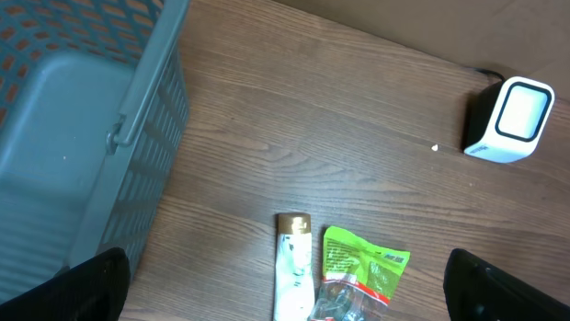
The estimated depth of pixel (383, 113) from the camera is 0.52 m.
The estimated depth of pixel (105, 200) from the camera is 0.21 m.
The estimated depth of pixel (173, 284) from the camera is 0.43 m.
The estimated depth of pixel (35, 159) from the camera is 0.43 m.
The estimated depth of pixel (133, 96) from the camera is 0.22 m.
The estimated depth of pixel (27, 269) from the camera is 0.41 m.
